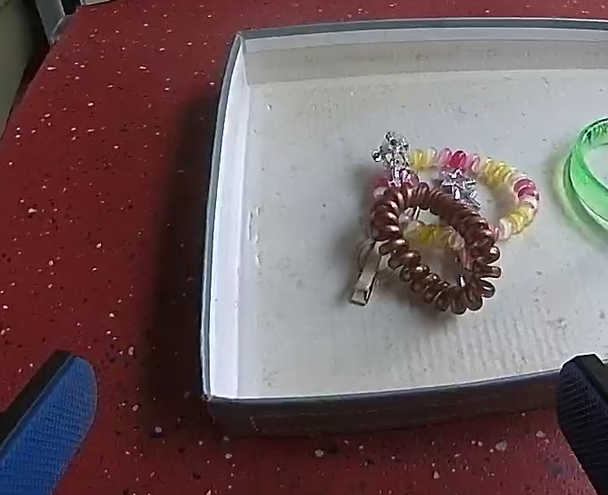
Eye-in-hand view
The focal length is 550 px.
- real distance point (273, 318) to the shallow grey tray seen at (220, 230) (centimeters): 4.0
- depth of point (441, 161) (centimeters): 24.8
- the shallow grey tray seen at (220, 230) depth estimate (centimeters): 21.2
- estimated depth of point (86, 219) (centimeters): 26.0
- greater camera distance (point (254, 406), point (273, 318)): point (273, 318)
- lens-to-point (345, 8) distance (centimeters): 37.1
- distance camera to point (508, 368) (centimeters): 19.1
- point (36, 191) distance from lens (centimeters): 27.5
